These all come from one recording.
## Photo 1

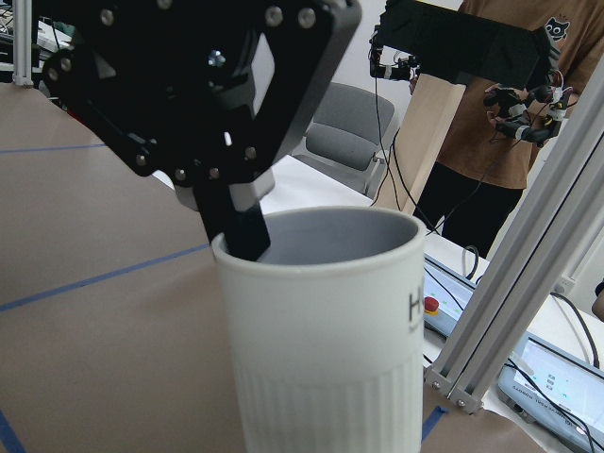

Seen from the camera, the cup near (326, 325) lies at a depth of 156 millimetres.
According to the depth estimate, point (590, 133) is 378 millimetres from the camera.
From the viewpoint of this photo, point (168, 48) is 161 millimetres away.
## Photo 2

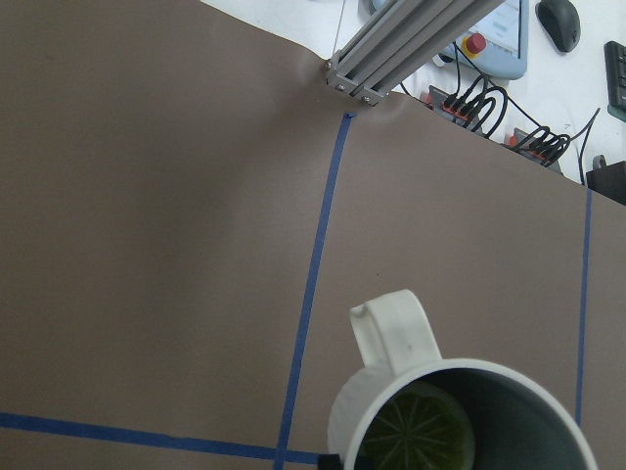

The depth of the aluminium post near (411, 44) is 410 millimetres.
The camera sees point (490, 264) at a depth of 552 millimetres.
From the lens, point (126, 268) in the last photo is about 380 millimetres away.
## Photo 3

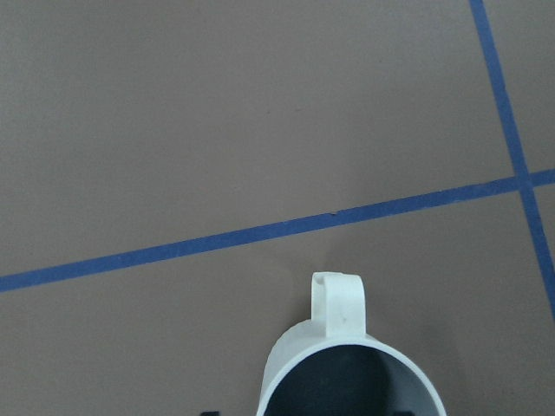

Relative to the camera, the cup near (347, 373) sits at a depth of 254 millimetres.
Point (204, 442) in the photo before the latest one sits 383 millimetres from the camera.
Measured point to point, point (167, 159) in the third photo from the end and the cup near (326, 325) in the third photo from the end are 98 millimetres apart.
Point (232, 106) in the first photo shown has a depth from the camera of 173 millimetres.
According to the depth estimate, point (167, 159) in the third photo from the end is 188 millimetres from the camera.
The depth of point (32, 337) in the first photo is 445 millimetres.
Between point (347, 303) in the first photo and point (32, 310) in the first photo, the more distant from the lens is point (32, 310) in the first photo.
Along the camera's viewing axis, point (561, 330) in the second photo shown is 586 millimetres out.
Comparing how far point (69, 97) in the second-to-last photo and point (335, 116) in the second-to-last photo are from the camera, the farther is point (335, 116) in the second-to-last photo.
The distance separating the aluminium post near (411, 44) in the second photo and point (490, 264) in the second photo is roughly 281 millimetres.
